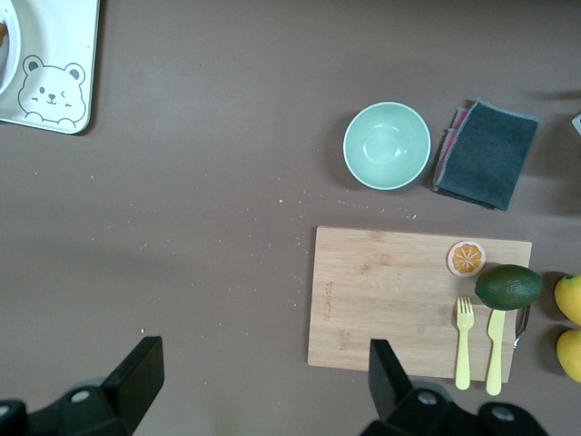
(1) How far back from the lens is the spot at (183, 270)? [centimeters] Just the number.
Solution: 59.8
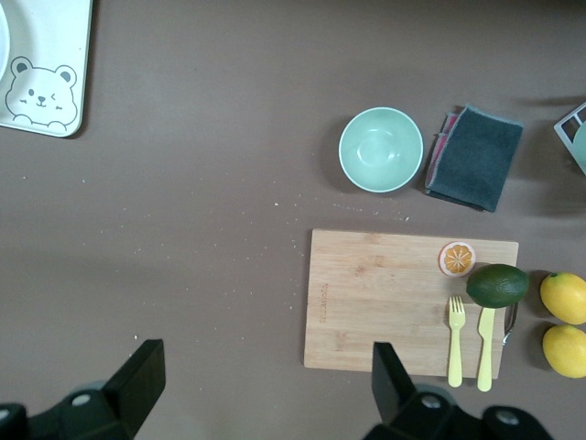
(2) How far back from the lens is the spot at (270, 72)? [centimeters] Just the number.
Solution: 54.6
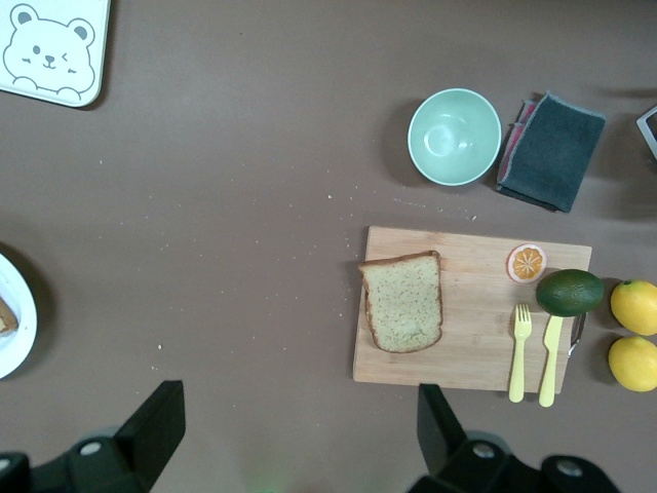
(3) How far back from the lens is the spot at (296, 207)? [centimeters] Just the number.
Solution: 56.7
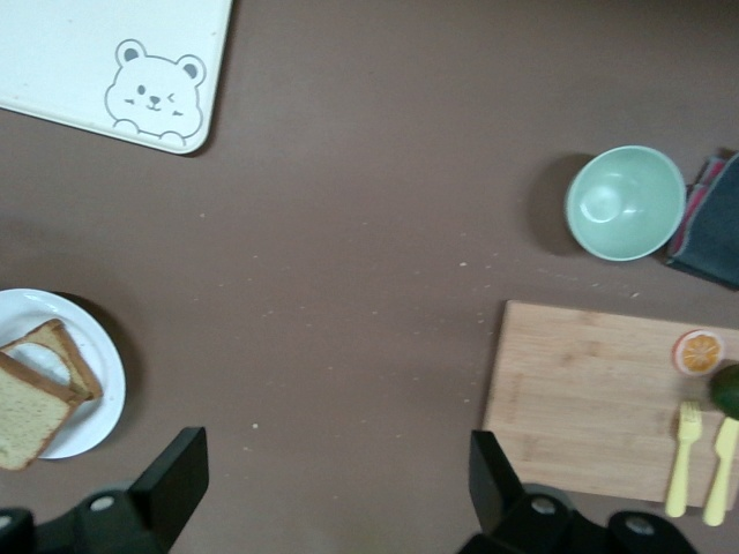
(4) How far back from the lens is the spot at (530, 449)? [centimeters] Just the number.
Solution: 56.3
